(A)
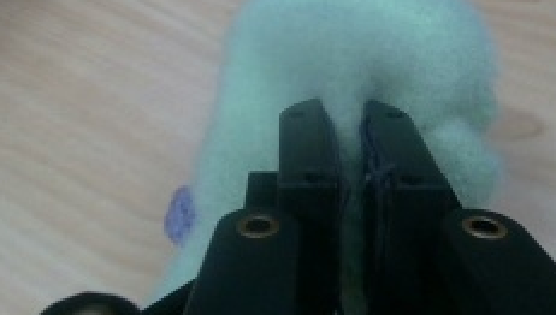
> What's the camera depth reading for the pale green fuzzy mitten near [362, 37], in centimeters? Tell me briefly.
The distance between the lens and the pale green fuzzy mitten near [362, 37] is 9.5 centimeters.
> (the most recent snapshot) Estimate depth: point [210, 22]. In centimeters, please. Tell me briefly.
Along the camera's viewing axis, point [210, 22] is 23.5 centimeters out.
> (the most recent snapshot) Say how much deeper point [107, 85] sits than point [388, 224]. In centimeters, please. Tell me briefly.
The front-to-back separation from point [388, 224] back to point [107, 85] is 14.8 centimeters.
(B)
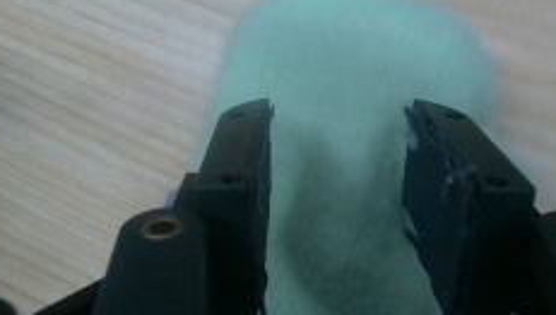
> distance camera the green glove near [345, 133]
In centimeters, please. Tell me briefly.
The green glove near [345, 133] lies at roughly 9.7 centimeters from the camera.
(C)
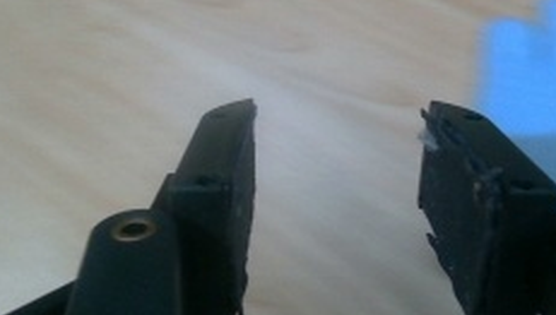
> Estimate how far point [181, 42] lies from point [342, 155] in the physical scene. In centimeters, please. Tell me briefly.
Going straight from point [342, 155] to point [181, 42] covers 8.7 centimeters.
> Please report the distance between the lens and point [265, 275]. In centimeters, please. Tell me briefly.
Point [265, 275] sits 17.5 centimeters from the camera.
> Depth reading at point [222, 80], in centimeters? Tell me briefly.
The camera sees point [222, 80] at a depth of 21.2 centimeters.
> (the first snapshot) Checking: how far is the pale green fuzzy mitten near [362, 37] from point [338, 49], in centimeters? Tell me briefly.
distance from the pale green fuzzy mitten near [362, 37] to point [338, 49] is roughly 0.5 centimeters
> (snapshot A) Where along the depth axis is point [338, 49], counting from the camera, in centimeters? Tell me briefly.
Seen from the camera, point [338, 49] lies at a depth of 9.6 centimeters.
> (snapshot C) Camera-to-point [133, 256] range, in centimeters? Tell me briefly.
The range from the camera to point [133, 256] is 6.6 centimeters.
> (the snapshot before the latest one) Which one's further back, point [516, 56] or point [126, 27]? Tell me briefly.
Looking at point [516, 56] and point [126, 27], the one further back is point [126, 27].
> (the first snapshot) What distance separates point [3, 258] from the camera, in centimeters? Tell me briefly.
The range from the camera to point [3, 258] is 19.6 centimeters.
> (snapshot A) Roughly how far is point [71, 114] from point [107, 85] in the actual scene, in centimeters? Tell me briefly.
A string stretched from point [71, 114] to point [107, 85] would measure 1.9 centimeters.
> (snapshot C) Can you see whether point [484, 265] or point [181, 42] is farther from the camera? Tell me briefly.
As for point [484, 265] and point [181, 42], the farther away is point [181, 42].
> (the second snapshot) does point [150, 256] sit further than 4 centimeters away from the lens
yes
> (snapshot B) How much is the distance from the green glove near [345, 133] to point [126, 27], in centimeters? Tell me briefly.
The green glove near [345, 133] and point [126, 27] are 10.2 centimeters apart.
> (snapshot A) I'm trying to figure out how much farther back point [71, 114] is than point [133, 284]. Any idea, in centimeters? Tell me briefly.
Along the optical axis, point [71, 114] is offset behind point [133, 284] by 3.6 centimeters.
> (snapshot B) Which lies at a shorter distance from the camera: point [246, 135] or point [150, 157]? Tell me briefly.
Between point [246, 135] and point [150, 157], the lens is nearest to point [246, 135].
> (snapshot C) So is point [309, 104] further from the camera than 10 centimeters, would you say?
yes
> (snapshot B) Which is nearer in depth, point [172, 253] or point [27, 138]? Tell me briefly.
Depth-wise, of point [172, 253] and point [27, 138], the nearer is point [172, 253].
